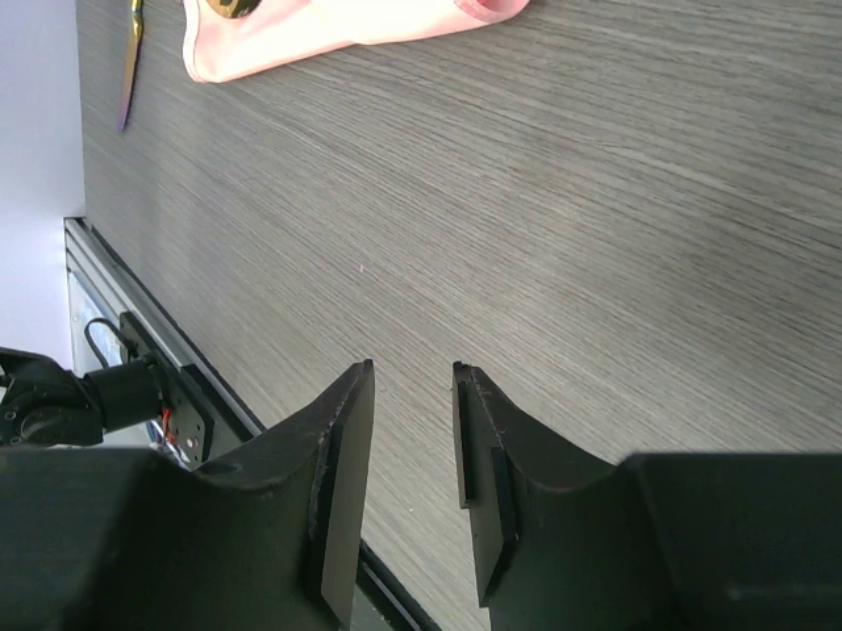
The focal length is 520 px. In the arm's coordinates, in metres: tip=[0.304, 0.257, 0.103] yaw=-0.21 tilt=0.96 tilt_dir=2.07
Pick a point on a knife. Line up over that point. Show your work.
Knife: pixel (133, 29)
Where the gripper would land: (560, 328)
Gap right in the picture ≈ -0.392 m
Gap up in the picture ≈ 0.193 m
Picture right, in the arm's axes = (cos(yaw), sin(yaw)) = (cos(-0.21), sin(-0.21)) = (0.978, -0.208)
Picture up, in the arm's axes = (-sin(yaw), cos(yaw)) = (0.208, 0.978)
Move = gap right · picture right + gap up · picture up = -0.392 · (0.978, -0.208) + 0.193 · (0.208, 0.978) = (-0.343, 0.270) m
Goal = tip + move = (0.304, 0.257) + (-0.343, 0.270) = (-0.039, 0.527) m
Length of the move = √((-0.343)² + 0.270²) = 0.437 m
Lined up to begin with (within 0.02 m)? 0.437 ≥ 0.02, so no
